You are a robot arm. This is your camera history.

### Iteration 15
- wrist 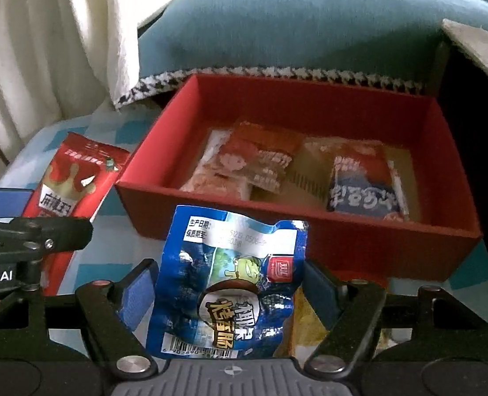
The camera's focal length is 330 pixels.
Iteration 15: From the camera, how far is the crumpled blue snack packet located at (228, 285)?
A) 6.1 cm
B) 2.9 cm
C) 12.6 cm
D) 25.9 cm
C

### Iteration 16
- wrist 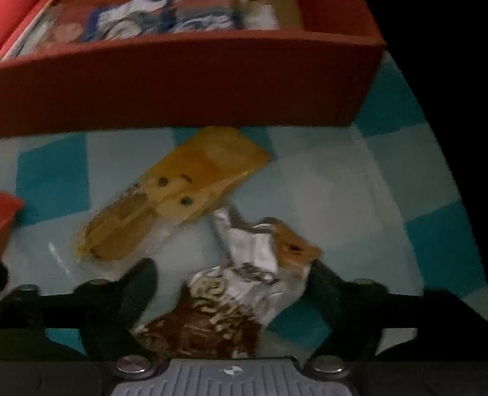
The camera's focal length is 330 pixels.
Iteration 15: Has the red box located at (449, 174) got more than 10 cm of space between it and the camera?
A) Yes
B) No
A

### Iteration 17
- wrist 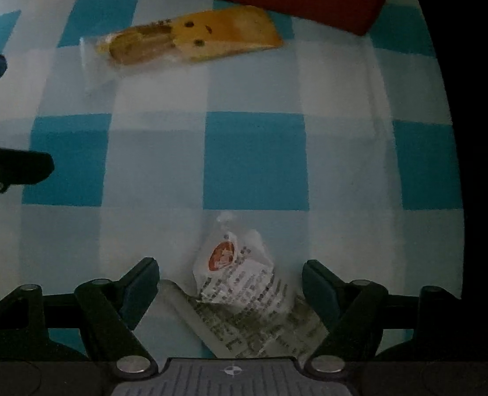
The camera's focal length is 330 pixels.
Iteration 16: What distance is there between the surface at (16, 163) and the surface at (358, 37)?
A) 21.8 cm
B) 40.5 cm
A
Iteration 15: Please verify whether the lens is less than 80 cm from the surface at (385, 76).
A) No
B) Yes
B
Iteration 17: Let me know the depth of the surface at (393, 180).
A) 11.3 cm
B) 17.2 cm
B
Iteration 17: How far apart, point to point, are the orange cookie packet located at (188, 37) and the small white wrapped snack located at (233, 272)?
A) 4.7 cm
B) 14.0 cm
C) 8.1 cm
B
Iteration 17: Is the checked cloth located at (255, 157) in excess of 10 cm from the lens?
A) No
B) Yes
B
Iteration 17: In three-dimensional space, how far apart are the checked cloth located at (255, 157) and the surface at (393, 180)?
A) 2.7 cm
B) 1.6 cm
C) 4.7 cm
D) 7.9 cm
D
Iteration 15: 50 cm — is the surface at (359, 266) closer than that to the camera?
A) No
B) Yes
B
